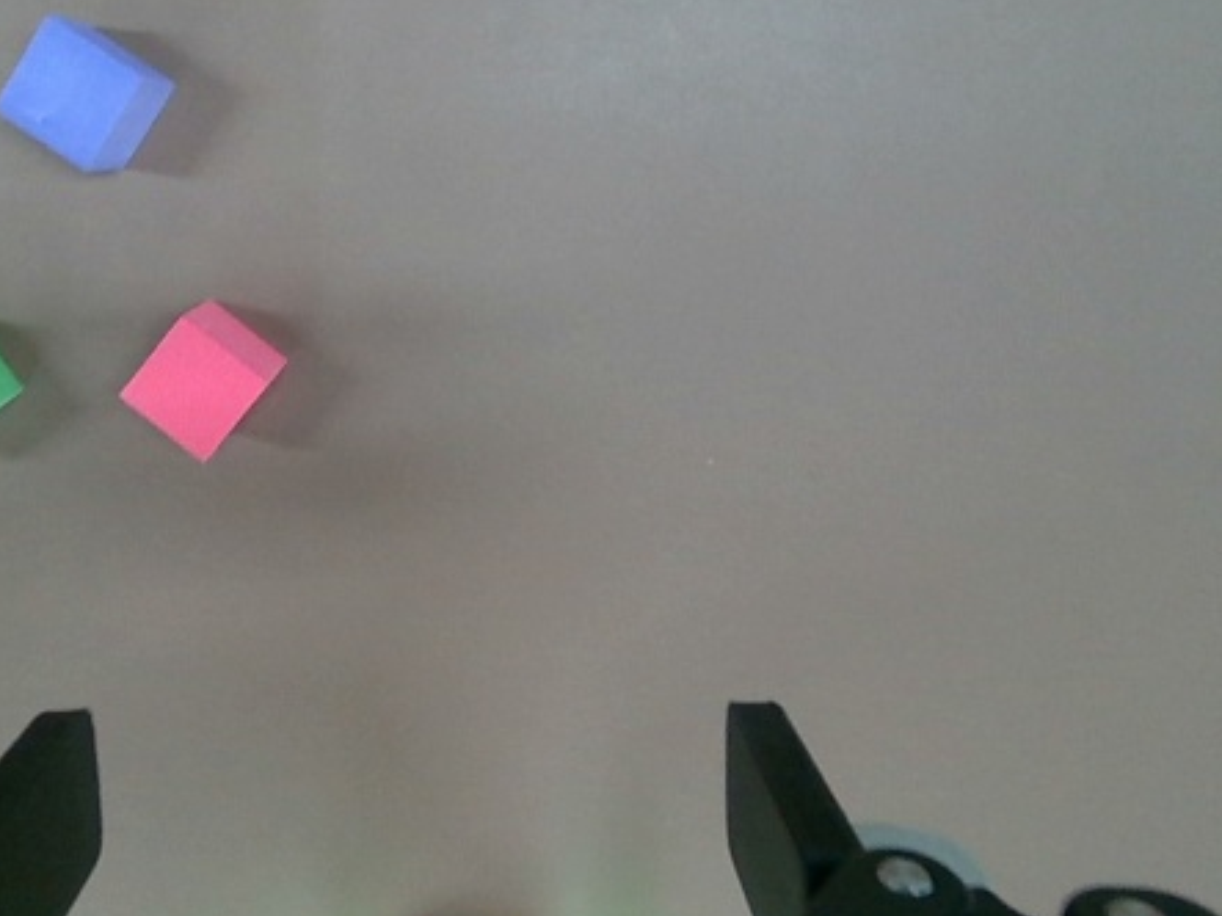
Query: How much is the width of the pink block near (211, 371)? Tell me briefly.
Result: Around 6.0 cm across.
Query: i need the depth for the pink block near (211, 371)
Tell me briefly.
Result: Somewhere near 58.7 cm.
